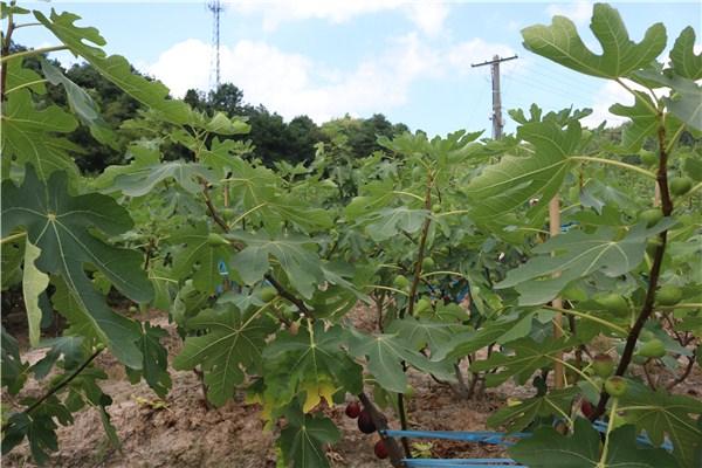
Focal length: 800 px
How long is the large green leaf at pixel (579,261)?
0.34 metres
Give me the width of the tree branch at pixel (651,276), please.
0.02 metres
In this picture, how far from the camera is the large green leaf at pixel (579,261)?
1.44 metres
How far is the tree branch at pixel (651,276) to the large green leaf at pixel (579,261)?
0.14 metres
